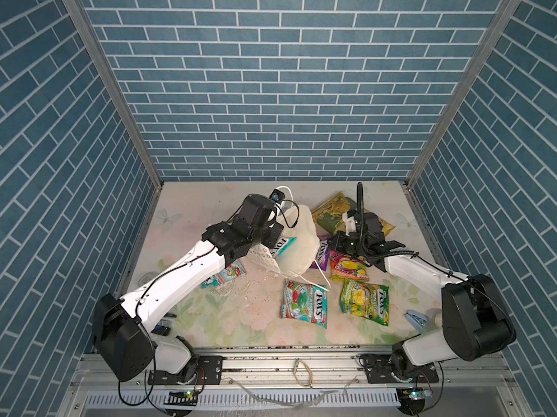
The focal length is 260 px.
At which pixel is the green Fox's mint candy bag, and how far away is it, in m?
(236, 270), 0.927 m
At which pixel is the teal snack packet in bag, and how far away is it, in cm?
(305, 302), 84.5 cm
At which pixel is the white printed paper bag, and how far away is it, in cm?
(298, 261), 88.1 cm
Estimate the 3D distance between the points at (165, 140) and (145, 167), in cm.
17.5
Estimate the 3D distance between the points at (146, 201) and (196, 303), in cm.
55.5
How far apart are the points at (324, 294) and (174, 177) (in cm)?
86.5
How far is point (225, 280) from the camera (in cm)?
90.8
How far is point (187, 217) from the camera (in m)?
1.11
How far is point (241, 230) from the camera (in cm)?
57.7
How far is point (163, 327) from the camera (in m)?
0.80
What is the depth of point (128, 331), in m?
0.39
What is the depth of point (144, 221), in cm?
115.7
